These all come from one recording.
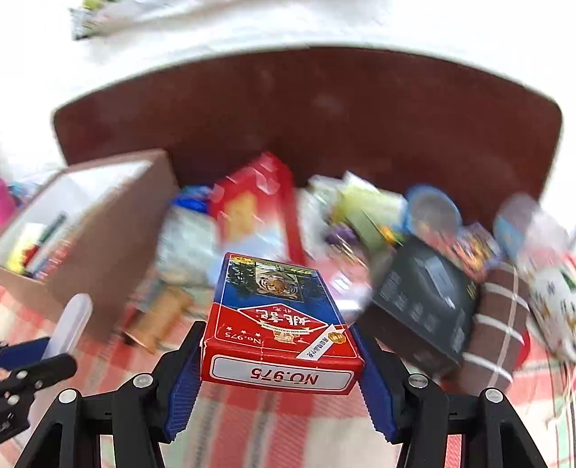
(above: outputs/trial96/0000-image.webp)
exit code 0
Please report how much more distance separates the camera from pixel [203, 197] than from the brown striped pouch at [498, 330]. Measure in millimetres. 193
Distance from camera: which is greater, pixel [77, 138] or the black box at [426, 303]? pixel [77, 138]
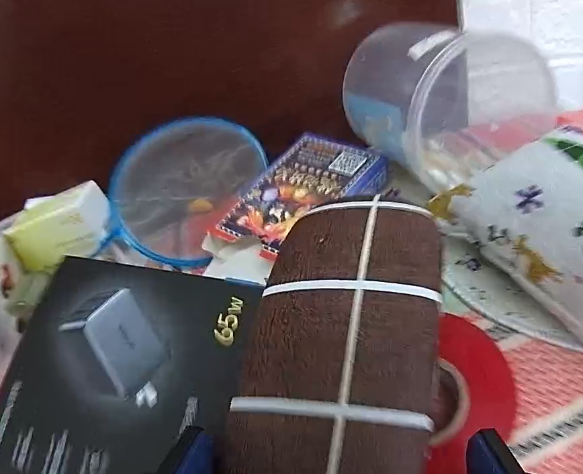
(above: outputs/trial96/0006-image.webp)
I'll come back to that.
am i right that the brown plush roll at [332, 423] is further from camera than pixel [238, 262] no
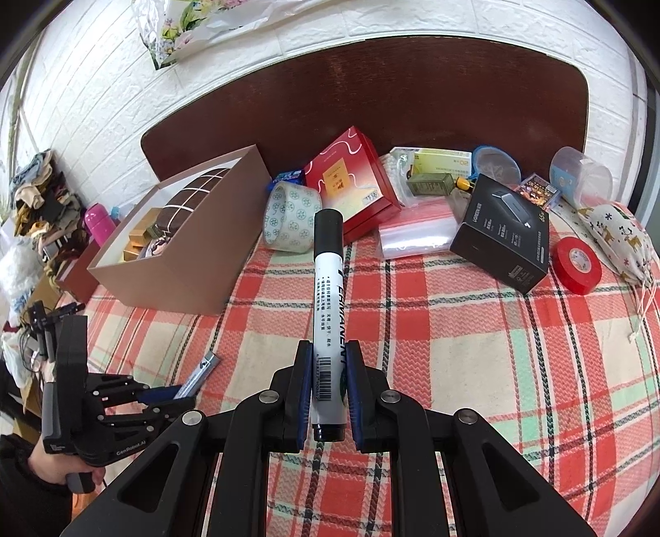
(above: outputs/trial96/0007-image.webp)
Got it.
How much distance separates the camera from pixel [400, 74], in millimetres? 247
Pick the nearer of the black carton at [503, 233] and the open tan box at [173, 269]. black carton
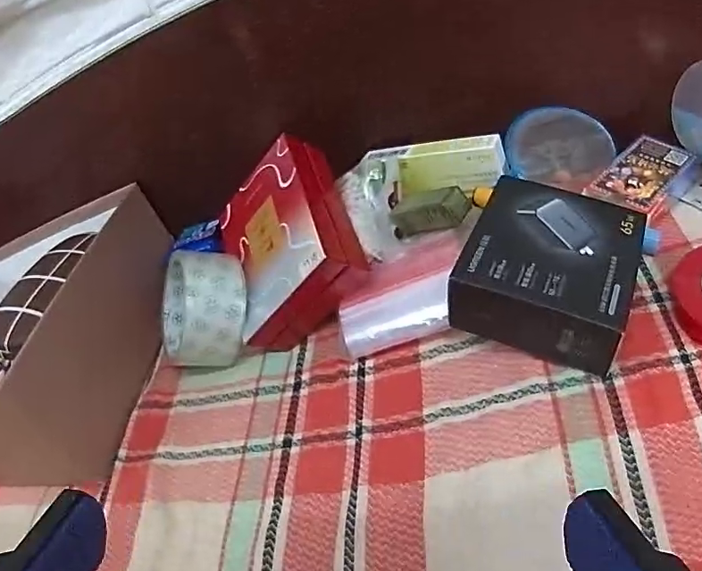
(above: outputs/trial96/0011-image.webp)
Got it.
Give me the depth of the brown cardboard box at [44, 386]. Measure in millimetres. 341
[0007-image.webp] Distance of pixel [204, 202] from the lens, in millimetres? 271
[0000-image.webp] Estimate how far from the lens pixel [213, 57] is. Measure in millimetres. 280
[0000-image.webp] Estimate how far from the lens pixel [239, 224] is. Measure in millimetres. 293
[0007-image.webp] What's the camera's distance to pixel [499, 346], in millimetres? 187
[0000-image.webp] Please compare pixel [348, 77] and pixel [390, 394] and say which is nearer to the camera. pixel [390, 394]
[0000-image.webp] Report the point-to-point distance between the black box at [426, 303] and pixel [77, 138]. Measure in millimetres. 586
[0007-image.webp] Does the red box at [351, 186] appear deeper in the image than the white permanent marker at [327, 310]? yes
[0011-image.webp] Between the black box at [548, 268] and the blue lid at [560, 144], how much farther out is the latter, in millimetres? 124
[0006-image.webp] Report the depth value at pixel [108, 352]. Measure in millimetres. 135
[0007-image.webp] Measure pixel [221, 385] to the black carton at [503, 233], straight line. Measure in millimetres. 318
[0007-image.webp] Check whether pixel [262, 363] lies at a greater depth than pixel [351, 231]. no
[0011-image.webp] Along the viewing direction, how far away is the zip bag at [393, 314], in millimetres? 356
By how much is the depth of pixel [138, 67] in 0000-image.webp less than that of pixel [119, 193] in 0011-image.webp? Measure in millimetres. 191
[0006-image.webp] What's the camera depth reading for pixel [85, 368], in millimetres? 131
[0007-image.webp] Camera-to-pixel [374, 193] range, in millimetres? 249
